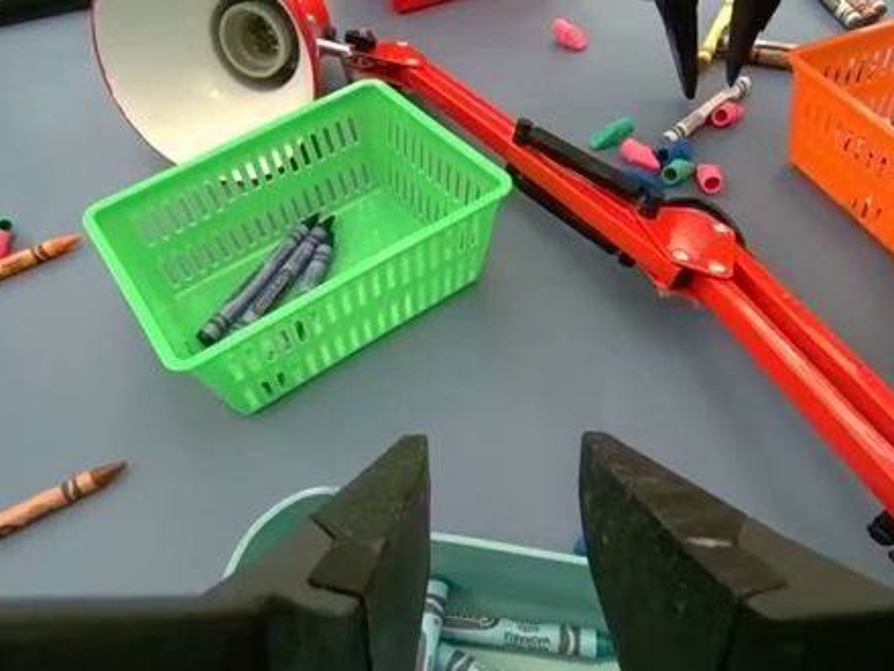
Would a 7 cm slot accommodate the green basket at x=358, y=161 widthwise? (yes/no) No.
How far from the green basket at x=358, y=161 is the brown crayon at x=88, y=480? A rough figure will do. 8 in.
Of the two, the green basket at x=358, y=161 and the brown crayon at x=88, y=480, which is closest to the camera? The brown crayon.
